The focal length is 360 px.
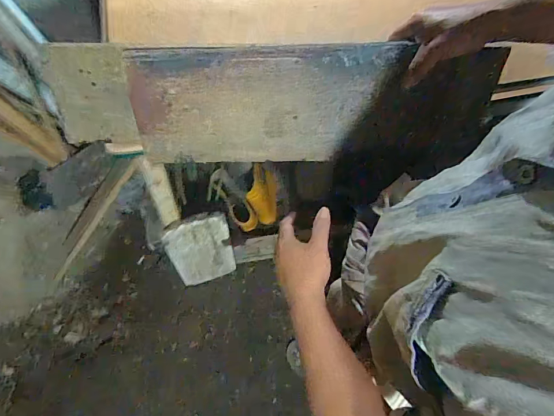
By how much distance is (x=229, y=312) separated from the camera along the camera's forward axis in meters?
1.369

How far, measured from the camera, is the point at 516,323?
20.6 cm

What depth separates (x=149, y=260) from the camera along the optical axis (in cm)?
149.7

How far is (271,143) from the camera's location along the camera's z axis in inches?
23.58

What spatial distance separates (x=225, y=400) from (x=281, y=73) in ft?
3.767

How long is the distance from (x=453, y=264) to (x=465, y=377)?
0.077 metres

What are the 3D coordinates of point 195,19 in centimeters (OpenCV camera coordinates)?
(-20.2, -46.4, 87.9)

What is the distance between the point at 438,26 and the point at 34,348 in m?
1.623

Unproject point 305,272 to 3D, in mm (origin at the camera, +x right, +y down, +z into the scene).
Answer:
(38, 86, 484)

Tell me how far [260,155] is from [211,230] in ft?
1.667

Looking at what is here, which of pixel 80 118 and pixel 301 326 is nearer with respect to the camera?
pixel 301 326

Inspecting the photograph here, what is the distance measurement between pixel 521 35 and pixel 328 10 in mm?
581

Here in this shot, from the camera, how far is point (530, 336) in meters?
0.197

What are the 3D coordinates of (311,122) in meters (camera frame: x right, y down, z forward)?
(0.054, -0.135, 0.574)

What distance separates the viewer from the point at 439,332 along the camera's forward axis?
0.255m

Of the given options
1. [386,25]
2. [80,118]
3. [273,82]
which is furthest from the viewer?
[386,25]

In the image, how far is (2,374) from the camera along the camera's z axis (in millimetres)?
1269

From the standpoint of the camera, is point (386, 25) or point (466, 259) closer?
point (466, 259)

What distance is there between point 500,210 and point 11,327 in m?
1.709

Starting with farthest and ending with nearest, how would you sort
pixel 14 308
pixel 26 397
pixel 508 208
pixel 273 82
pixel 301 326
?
1. pixel 14 308
2. pixel 26 397
3. pixel 273 82
4. pixel 301 326
5. pixel 508 208

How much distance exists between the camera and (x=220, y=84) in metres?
0.537

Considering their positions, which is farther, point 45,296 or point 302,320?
point 45,296

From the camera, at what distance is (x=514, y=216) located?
0.779 ft
